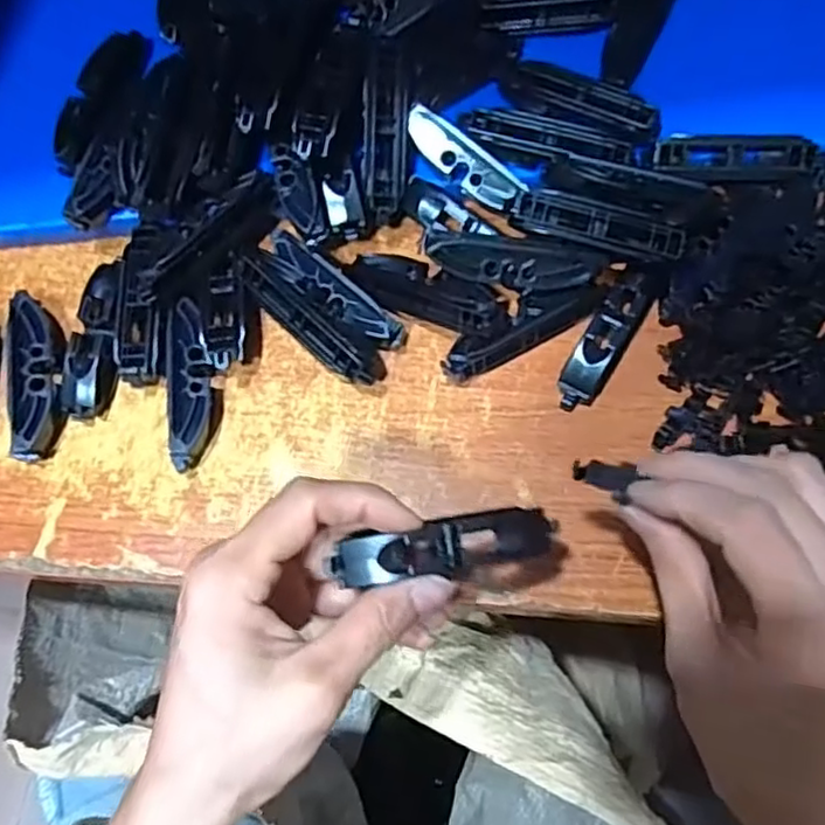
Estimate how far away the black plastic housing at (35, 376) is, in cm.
34.1
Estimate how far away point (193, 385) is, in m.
0.328
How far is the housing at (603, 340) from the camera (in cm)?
33.6
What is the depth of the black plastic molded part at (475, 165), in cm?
34.2
